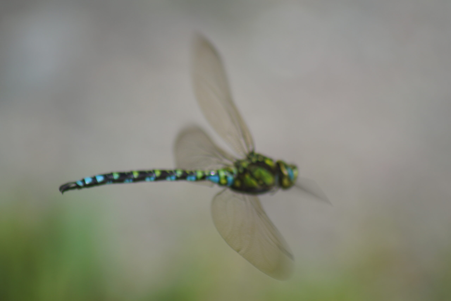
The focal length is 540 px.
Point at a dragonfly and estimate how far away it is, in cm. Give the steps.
Location: (225, 171)
Edges: (193, 43), (287, 277)
Span in pixels = √((287 - 193)² + (277 - 43)²) = 252 px
Physical span ≈ 7.5 cm
Distance = focal length × physical span / span in pixels = 540 × 7.5 / 252 = 16.1 cm
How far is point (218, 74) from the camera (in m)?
0.17
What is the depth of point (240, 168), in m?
0.16
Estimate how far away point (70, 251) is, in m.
0.22
